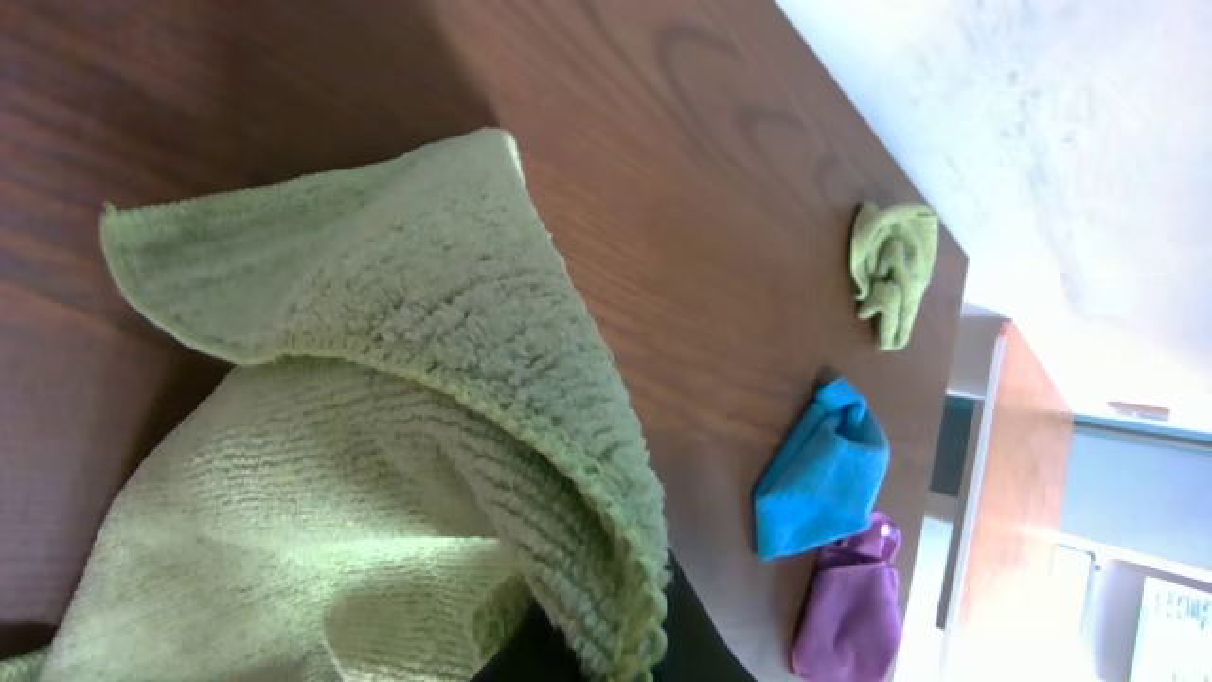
Is the measured width of the blue cloth at (x=819, y=485) above 0.04 metres? -> yes
Without touching the camera, which way should the magenta cloth at (x=847, y=637) be moved sideways so that it's centred horizontally in the frame? -> left
For the blue cloth at (x=819, y=485) to end up horizontally centred in the image, which way sideways does it need to move? -> left
To get the magenta cloth at (x=847, y=637) onto the blue cloth at (x=819, y=485), is the required image direction down or up? -> up
